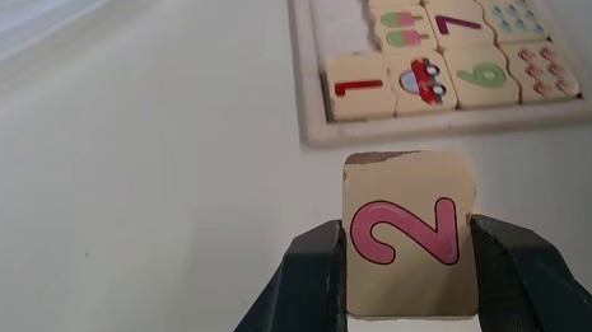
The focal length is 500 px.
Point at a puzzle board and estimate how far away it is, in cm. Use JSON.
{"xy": [427, 34], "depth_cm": 23.8}
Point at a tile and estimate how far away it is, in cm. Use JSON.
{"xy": [483, 83], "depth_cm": 22.0}
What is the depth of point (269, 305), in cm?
7.3
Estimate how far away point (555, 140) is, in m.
0.209
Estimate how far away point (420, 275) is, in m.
0.093
